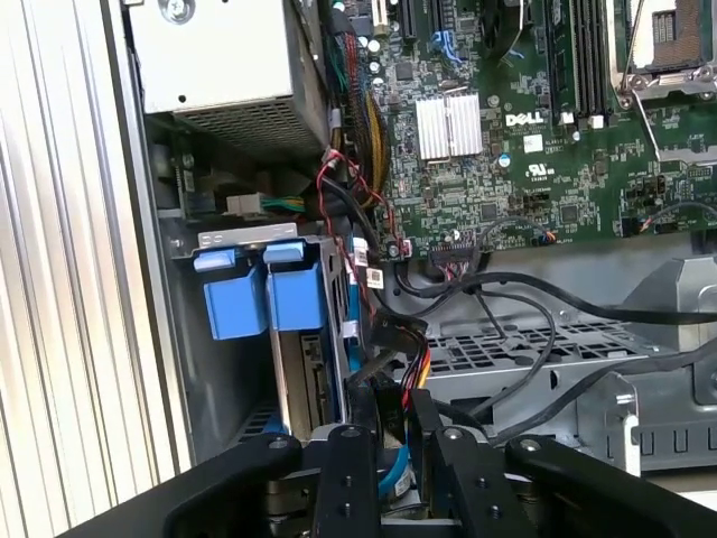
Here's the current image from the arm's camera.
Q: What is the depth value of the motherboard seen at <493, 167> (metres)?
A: It's roughly 0.317 metres from the lens.
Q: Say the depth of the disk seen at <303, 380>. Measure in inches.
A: About 8.1 inches.
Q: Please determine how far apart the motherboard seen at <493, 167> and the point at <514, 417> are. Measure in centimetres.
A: 17.1 centimetres or so.
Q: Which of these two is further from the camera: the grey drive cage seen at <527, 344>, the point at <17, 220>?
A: The point at <17, 220>.
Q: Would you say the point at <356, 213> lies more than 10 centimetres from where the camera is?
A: Yes.
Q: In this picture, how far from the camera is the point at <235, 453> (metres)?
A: It's roughly 0.103 metres from the lens.
